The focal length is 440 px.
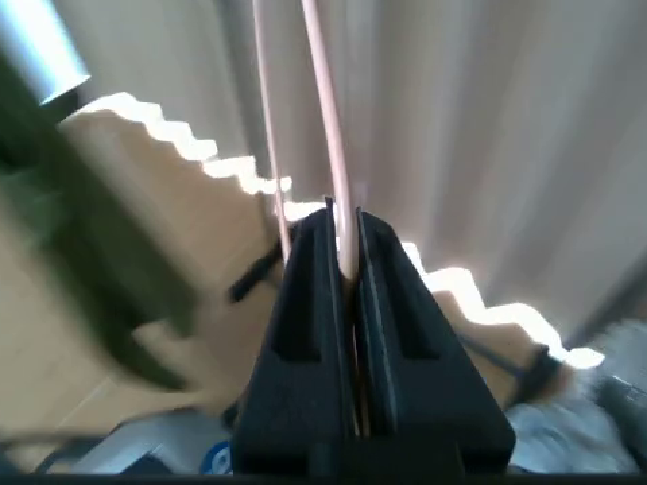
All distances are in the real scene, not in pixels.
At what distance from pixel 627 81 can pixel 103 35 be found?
1315 millimetres

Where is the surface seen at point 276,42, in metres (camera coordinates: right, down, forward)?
(-0.101, -0.431, 0.937)

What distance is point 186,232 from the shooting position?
1314mm

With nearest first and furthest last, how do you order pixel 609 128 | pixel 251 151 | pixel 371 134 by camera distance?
pixel 609 128 < pixel 371 134 < pixel 251 151

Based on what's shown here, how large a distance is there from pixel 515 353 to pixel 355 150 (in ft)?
2.01

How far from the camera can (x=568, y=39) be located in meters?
0.62

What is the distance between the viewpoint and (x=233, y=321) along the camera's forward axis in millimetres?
1143

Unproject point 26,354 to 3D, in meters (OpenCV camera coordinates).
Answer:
(-0.801, 0.304, 1.142)

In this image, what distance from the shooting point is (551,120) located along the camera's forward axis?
2.428ft

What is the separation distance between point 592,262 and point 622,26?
1.593 feet

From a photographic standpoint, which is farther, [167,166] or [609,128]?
[167,166]

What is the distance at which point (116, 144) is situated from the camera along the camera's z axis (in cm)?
155.2

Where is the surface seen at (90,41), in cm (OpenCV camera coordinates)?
(-72.1, -62.5, 132.3)

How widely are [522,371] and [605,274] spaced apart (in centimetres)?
28.6

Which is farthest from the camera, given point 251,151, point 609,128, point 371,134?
point 251,151

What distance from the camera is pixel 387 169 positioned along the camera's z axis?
3.376 ft

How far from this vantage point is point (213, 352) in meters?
1.10

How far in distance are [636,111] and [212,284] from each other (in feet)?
3.30

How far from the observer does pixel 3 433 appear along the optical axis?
1.03m

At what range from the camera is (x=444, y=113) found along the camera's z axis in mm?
845

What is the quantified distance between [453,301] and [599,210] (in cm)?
42.5

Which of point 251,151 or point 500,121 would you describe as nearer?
point 500,121
